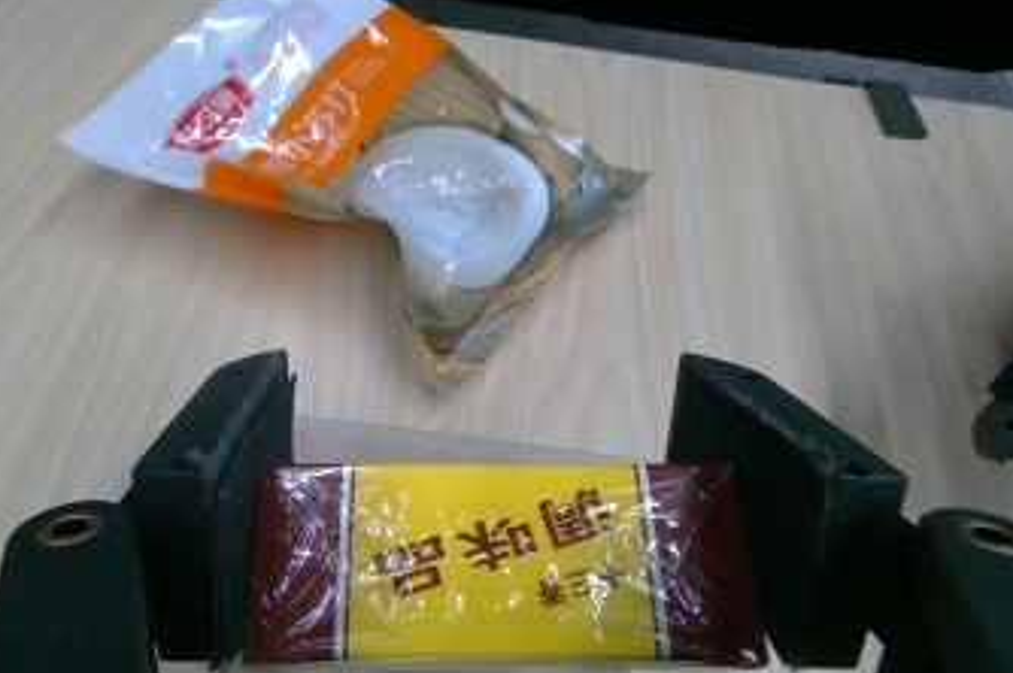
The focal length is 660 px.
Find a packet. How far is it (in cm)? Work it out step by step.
Position in the image: (310, 107)
Endpoints: (173, 37), (543, 279)
Span in the image = sqrt((543 - 173)^2 + (279 - 37)^2) = 442 px
Actual span ≈ 20.2 cm
Distance from the camera = focal length * actual span / span in the image = 660 * 20.2 / 442 = 30.2 cm
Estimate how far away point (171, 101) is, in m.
0.283
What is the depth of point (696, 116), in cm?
34.5
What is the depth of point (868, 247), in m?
0.302
